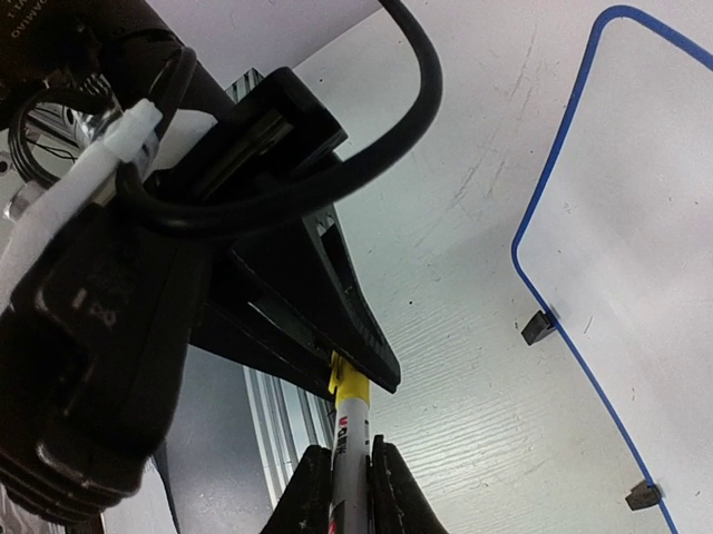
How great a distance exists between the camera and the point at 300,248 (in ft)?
0.348

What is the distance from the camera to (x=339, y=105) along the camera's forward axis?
486mm

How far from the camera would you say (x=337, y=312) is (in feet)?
0.380

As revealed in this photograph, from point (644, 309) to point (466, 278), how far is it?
0.170 meters

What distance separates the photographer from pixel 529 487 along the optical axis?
246mm

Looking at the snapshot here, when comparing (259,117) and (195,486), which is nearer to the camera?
(259,117)

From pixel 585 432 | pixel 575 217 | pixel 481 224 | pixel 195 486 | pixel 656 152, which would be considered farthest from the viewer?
pixel 195 486

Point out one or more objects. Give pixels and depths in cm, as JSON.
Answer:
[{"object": "white barrel", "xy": [351, 428], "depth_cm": 9.8}, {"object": "blue-rimmed whiteboard", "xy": [646, 223], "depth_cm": 15.7}, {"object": "cap", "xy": [349, 387], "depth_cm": 11.8}]

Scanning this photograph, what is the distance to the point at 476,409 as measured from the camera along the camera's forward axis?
0.953 feet

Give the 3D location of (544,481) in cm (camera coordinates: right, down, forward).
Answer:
(15.4, 16.7, 24.2)

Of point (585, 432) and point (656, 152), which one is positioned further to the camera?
point (585, 432)

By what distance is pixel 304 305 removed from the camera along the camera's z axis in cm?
11.2

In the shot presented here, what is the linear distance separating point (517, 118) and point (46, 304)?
40.2cm

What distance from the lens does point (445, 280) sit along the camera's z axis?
33.9 cm

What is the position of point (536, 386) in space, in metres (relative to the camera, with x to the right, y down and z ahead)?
(0.149, 0.094, 0.270)

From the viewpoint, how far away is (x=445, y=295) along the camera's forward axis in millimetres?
335

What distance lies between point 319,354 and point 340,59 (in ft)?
1.706

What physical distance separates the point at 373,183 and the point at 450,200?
0.312 ft
